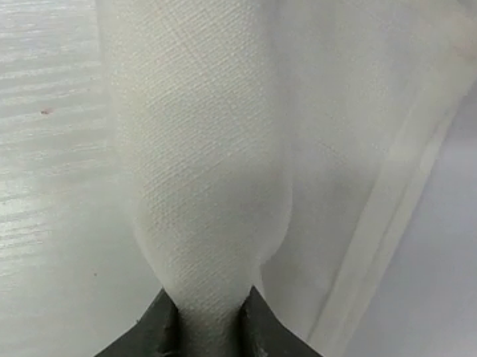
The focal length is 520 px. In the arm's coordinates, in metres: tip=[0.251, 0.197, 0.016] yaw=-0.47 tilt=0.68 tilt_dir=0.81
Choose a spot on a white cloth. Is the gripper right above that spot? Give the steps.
White cloth: at (285, 113)
Where the gripper would land: (208, 296)
Gap right in the image ≈ 0.023 m
Gap up in the image ≈ 0.051 m
Image right, in the arm's axes = (cos(yaw), sin(yaw)) = (cos(-0.47), sin(-0.47)) = (0.892, -0.453)
Image up, in the arm's axes = (-sin(yaw), cos(yaw)) = (0.453, 0.892)
Move = gap right × image right + gap up × image up = 0.023 × (0.892, -0.453) + 0.051 × (0.453, 0.892) = (0.044, 0.035) m
New position = tip + move = (0.251, 0.197) + (0.044, 0.035) = (0.295, 0.232) m
Length of the move = √(0.044² + 0.035²) = 0.056 m
Lined up (within 0.02 m)? 0.056 ≥ 0.02, so no
